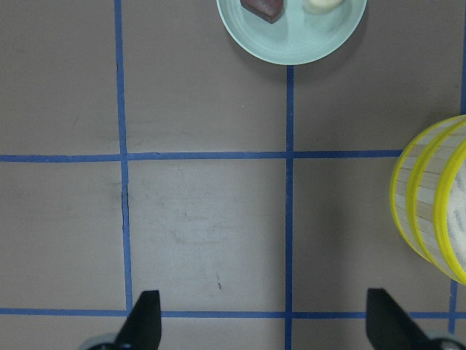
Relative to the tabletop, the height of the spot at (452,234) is 4.4 in.
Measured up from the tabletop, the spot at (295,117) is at 0.0 in.
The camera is 19.1 in above the tabletop.
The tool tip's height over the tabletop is 13.0 in.
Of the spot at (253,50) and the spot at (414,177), the spot at (414,177) is higher.
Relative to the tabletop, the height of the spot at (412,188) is 2.9 in.
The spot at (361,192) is 0.0 in above the tabletop.
